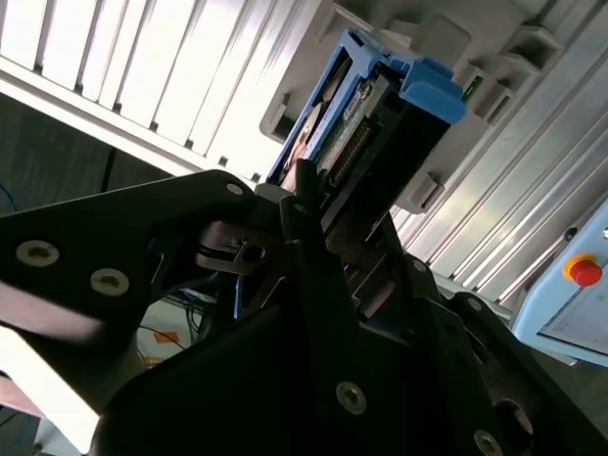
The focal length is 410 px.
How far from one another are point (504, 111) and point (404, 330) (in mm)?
351

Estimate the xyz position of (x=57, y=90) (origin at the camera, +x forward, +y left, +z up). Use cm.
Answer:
(40.6, 24.8, 13.8)

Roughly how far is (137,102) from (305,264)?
15.22 inches

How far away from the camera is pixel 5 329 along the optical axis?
6.7cm

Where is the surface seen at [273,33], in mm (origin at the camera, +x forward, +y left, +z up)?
(379, 29, 183)

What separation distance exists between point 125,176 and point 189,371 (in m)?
1.41

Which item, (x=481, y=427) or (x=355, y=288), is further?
(x=355, y=288)

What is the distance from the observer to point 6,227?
0.07 meters

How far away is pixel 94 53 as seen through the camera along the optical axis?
39.1cm

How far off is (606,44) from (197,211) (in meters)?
0.45

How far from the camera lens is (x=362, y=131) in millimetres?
124

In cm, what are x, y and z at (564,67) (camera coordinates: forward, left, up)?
(38.9, -25.4, 15.6)

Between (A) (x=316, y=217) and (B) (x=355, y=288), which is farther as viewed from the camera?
(B) (x=355, y=288)

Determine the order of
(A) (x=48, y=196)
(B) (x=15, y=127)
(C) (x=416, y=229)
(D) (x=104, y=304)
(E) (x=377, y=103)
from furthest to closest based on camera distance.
(A) (x=48, y=196), (B) (x=15, y=127), (C) (x=416, y=229), (E) (x=377, y=103), (D) (x=104, y=304)

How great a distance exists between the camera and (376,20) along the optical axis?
36.7cm

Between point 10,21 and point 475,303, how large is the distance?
0.47 metres

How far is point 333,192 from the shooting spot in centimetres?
13.0

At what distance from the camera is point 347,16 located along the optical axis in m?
0.33

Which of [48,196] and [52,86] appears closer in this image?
[52,86]

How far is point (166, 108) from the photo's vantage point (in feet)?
1.36

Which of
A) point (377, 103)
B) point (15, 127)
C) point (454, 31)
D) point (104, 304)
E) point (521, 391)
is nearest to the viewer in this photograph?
point (104, 304)

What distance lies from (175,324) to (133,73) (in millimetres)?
1219

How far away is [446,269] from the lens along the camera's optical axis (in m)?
0.51
